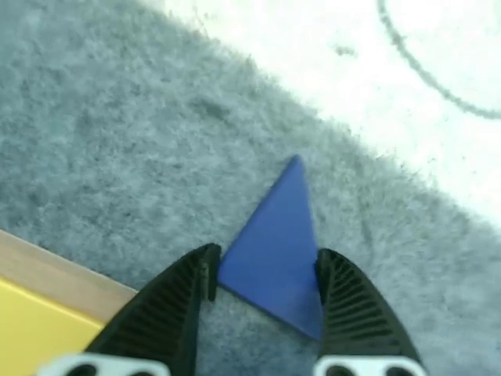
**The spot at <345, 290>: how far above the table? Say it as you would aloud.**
Two centimetres.

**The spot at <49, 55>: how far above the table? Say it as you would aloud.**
Zero centimetres.

